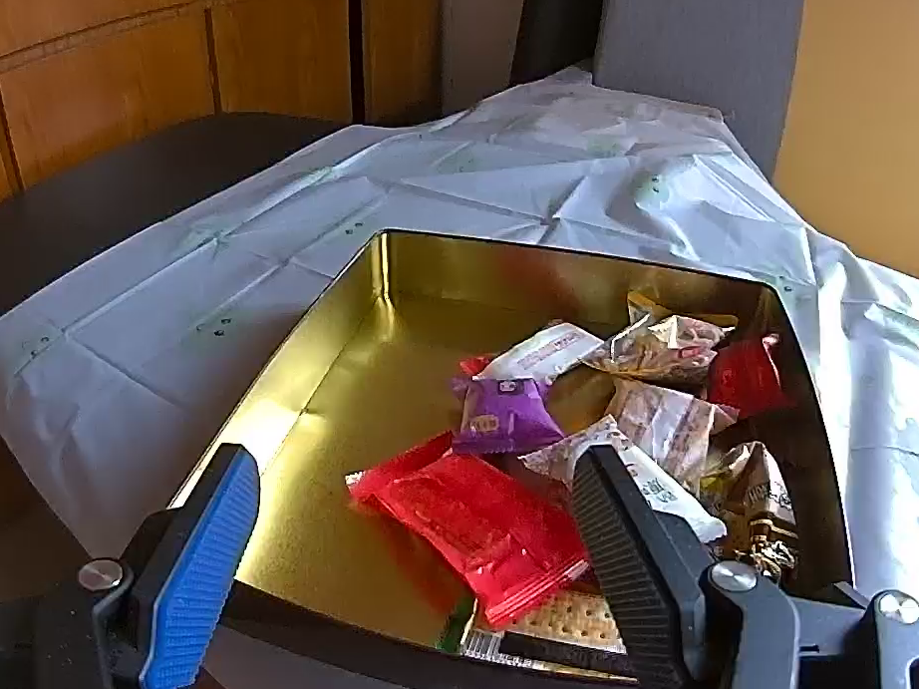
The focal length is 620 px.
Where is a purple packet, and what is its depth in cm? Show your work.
Location: (503, 413)
Endpoints: (462, 416), (550, 416)
Apparent span = 550 − 462 = 88 px
Real span ≈ 4.4 cm
Distance = focal length × real span ÷ apparent span = 620 × 4.4 ÷ 88 = 31.0 cm
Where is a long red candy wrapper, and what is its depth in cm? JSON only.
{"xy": [514, 548], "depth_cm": 22.9}
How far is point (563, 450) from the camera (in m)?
0.263
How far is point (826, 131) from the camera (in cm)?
86.1
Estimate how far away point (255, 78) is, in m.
1.034
